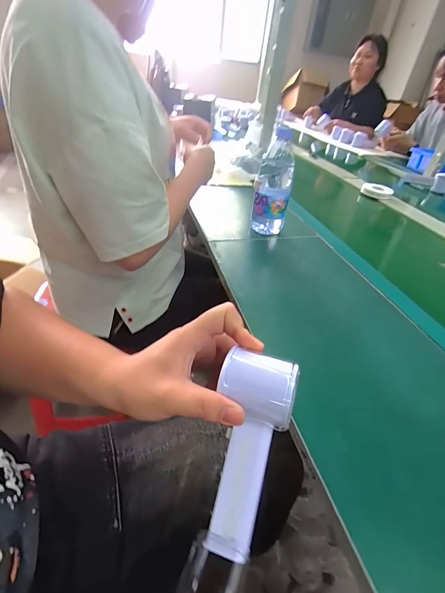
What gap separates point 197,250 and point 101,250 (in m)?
0.479

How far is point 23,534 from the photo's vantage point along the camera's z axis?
26.3 cm

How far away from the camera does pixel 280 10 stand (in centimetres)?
77.7

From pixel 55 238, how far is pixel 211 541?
524mm

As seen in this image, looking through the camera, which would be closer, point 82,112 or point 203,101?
point 82,112

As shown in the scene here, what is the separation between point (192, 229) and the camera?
88.4 cm

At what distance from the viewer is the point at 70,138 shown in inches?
15.62

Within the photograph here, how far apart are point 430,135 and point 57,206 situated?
1.909 meters

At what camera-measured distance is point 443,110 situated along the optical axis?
5.024 feet

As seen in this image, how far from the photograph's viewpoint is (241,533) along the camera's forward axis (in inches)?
8.60

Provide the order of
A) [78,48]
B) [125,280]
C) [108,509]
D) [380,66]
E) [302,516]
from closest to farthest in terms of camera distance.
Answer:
[108,509], [78,48], [125,280], [302,516], [380,66]

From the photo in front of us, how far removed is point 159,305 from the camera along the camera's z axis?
25.35 inches

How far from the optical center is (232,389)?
243 mm

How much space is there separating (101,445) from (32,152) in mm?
408

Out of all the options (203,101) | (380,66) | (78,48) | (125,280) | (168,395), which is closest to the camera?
(168,395)

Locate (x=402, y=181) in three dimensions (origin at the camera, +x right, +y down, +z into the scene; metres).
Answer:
(0.735, -0.471, 1.244)

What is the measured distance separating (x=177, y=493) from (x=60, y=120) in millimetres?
490

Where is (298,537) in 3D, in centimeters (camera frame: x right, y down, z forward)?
(20.1, 63.7, 78.2)

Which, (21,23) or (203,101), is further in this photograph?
(203,101)

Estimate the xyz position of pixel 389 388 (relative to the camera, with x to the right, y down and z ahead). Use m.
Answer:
(0.285, 0.159, 0.513)

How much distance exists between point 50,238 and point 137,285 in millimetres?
179

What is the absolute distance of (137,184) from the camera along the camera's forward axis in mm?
425

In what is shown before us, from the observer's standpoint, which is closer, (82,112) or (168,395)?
(168,395)
